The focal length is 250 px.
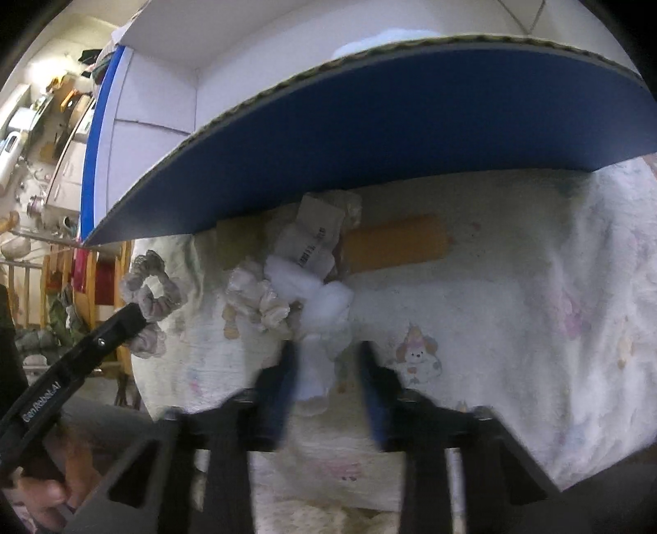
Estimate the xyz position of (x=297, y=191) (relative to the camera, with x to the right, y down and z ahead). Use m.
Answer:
(-0.015, -0.049, 0.126)

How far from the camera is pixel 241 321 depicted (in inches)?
6.84

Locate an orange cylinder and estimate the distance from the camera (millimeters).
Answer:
(393, 245), 122 millimeters

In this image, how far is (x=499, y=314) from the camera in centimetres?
10.2

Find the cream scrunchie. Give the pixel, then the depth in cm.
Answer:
(259,297), 12.3 cm

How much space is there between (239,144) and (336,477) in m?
0.177

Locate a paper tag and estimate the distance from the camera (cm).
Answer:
[309,239], 14.4 cm

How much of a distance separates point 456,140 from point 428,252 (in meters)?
0.060

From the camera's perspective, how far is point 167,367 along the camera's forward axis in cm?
21.4

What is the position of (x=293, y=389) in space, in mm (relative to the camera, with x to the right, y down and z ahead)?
(-13, 43, 97)

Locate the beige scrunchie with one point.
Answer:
(153, 295)

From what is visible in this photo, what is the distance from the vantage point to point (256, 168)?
0.077 m

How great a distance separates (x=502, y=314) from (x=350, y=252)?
3.38 inches

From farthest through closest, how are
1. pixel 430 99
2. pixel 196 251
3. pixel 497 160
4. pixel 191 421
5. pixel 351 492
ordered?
pixel 196 251, pixel 351 492, pixel 497 160, pixel 191 421, pixel 430 99

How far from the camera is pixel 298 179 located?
102 millimetres

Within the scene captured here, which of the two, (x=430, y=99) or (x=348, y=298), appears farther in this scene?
(x=348, y=298)

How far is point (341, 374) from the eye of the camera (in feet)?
0.441

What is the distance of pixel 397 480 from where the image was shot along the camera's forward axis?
111 millimetres

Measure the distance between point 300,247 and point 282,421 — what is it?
0.098 m

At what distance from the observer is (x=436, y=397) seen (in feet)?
0.363

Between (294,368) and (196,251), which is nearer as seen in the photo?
(294,368)
